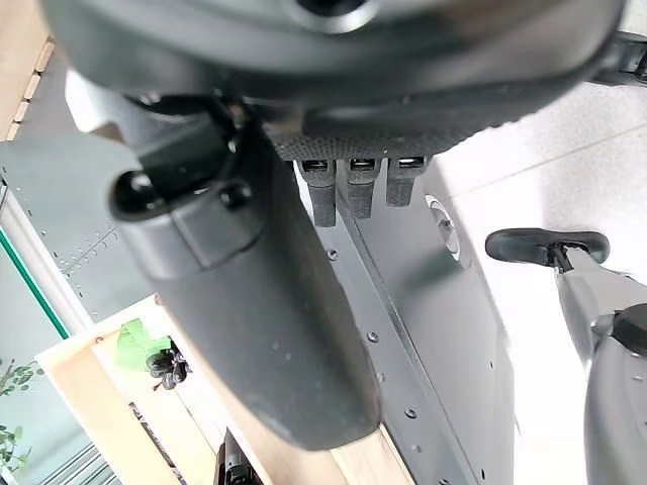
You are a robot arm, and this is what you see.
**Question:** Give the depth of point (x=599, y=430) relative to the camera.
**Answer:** approx. 0.214 metres

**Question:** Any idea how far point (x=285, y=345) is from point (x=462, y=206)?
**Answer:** approx. 0.615 metres

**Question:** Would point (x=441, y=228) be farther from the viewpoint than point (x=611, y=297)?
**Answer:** yes

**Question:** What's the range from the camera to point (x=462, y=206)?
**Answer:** approx. 0.596 metres

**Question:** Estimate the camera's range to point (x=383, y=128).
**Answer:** approx. 0.062 metres

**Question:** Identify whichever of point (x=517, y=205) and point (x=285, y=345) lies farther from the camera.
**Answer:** point (x=517, y=205)

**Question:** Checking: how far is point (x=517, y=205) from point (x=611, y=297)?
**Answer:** approx. 0.264 metres

